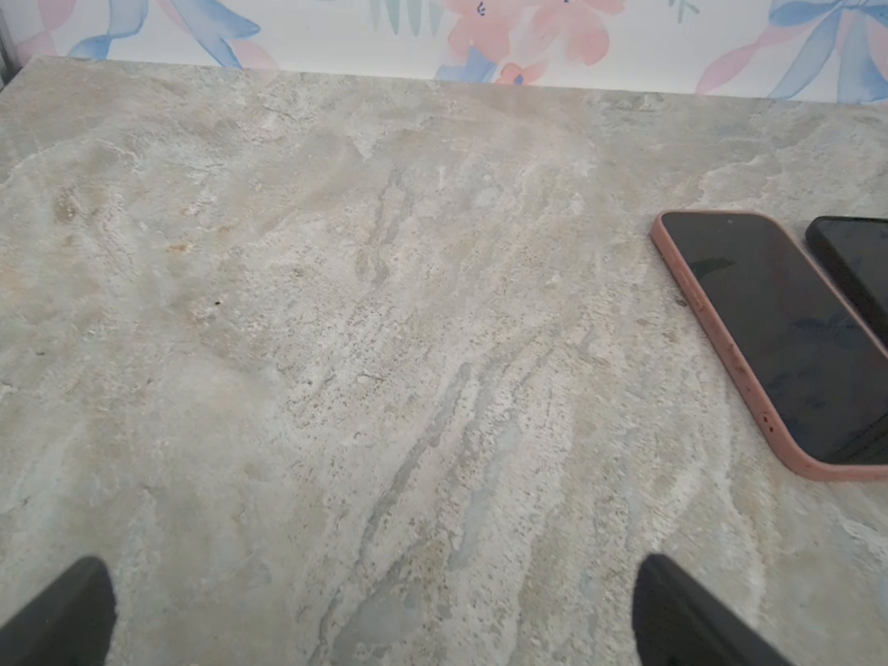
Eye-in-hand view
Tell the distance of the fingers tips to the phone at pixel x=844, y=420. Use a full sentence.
Measured at the fingertips, my distance to the phone at pixel x=844, y=420 is 9.2 in.
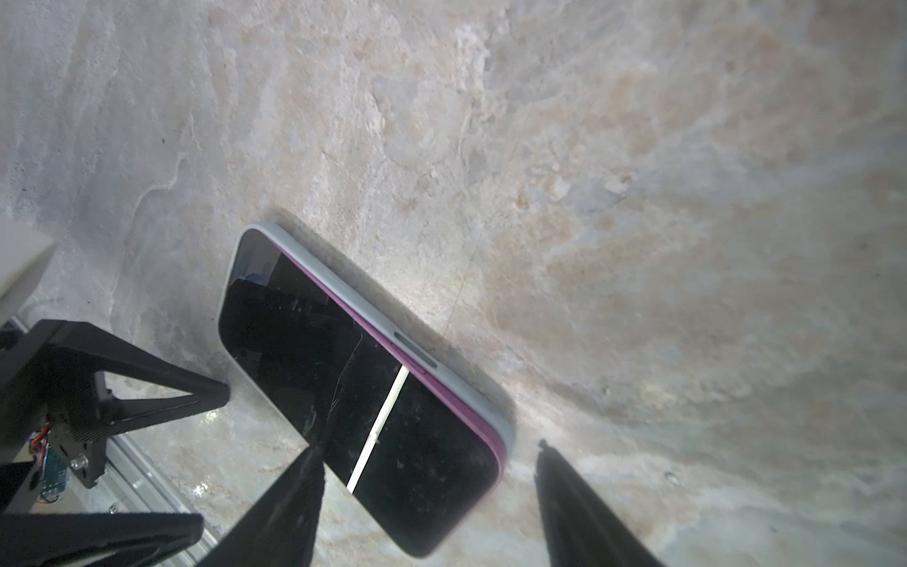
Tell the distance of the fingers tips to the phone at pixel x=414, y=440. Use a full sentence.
Measured at the fingertips, my distance to the phone at pixel x=414, y=440 is 1.2 in.
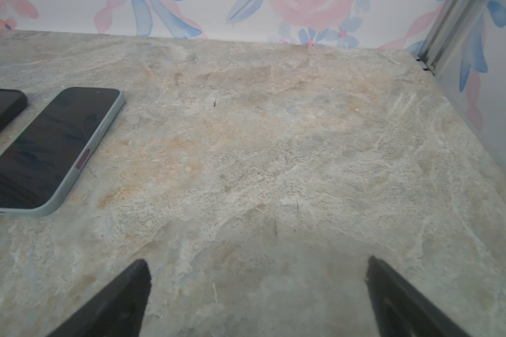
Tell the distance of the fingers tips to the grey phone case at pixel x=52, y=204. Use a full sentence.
Measured at the fingertips, my distance to the grey phone case at pixel x=52, y=204 is 7.5 in.
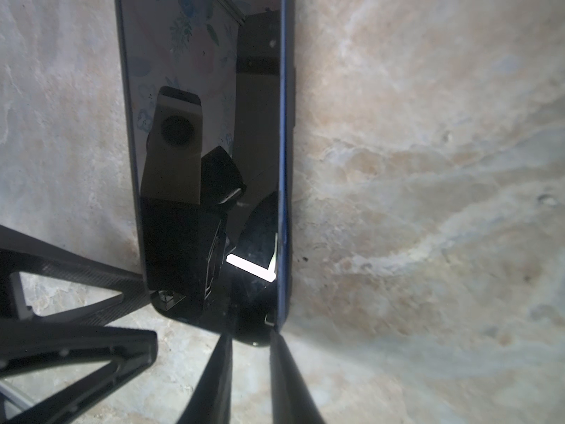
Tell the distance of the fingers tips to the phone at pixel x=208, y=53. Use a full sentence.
Measured at the fingertips, my distance to the phone at pixel x=208, y=53 is 4.3 in.
